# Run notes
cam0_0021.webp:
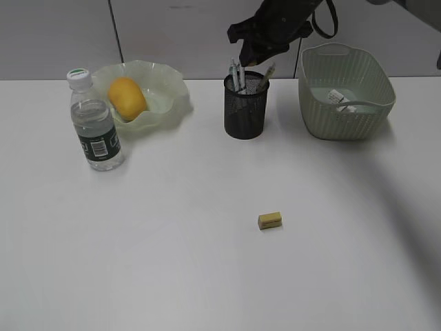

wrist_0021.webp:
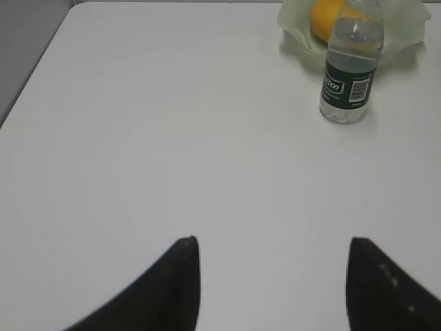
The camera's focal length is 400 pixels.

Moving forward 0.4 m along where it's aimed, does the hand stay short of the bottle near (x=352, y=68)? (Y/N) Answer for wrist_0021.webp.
N.
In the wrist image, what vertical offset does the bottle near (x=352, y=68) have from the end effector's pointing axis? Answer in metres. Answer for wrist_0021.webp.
0.009 m up.
